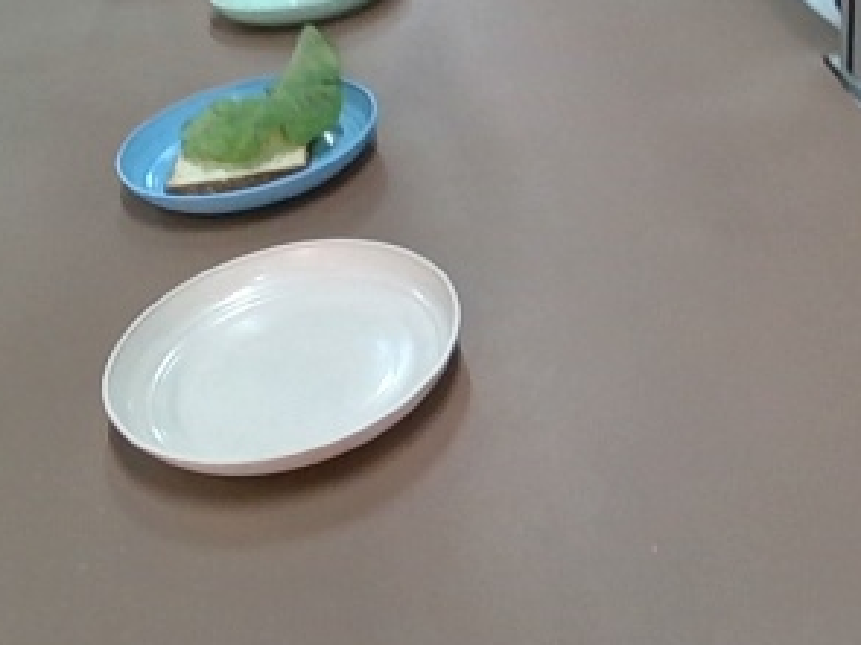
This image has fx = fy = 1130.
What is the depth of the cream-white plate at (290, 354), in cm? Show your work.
Real span ~ 19.4 cm
Edge pixels: (107, 402), (458, 314)
Span in the image = sqrt((458 - 107)**2 + (402 - 314)**2) = 362 px
Depth = focal length * real span / span in the image = 1130 * 19.4 / 362 = 60.6 cm
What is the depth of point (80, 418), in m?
0.625
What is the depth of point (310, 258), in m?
0.691
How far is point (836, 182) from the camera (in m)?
0.722
